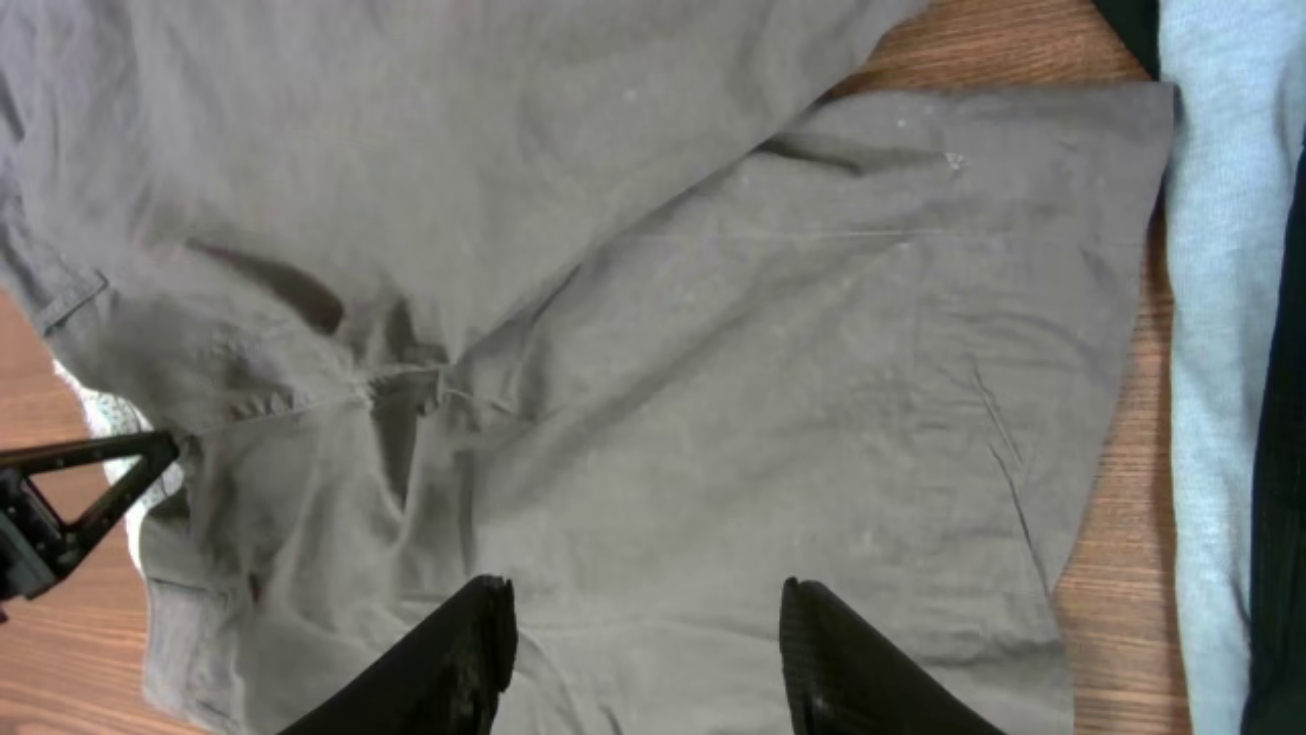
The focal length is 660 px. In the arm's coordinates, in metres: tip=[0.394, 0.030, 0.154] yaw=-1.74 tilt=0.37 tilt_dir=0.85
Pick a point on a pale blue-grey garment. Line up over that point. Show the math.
Pale blue-grey garment: at (1231, 41)
Spot straight below the gripper: (787, 361)
Gap right in the picture ~ 0.111 m
Gap up in the picture ~ 0.099 m
Picture right, in the arm's axes = (cos(yaw), sin(yaw)) = (cos(-1.74), sin(-1.74)) = (-0.168, -0.986)
Picture up, in the arm's axes = (-sin(yaw), cos(yaw)) = (0.986, -0.168)
Move = gap right * picture right + gap up * picture up = 0.111 * (-0.168, -0.986) + 0.099 * (0.986, -0.168) = (0.079, -0.126) m
Goal = tip + move = (0.394, 0.030) + (0.079, -0.126) = (0.473, -0.096) m
Distance to move = sqrt(0.079**2 + (-0.126)**2) = 0.149 m
Lined up before moving (within 0.02 m)? 0.149 >= 0.02, so no
